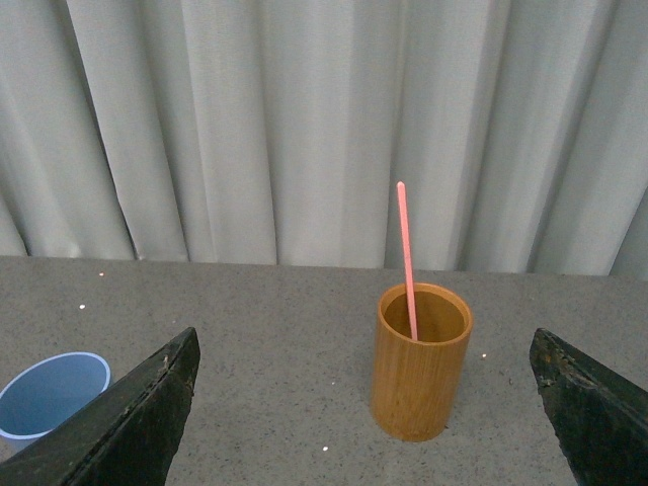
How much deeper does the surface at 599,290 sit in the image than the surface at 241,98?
8.2cm
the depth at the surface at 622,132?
52.6cm
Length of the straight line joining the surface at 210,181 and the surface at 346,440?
37.4cm
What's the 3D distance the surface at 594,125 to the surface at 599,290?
23.4cm
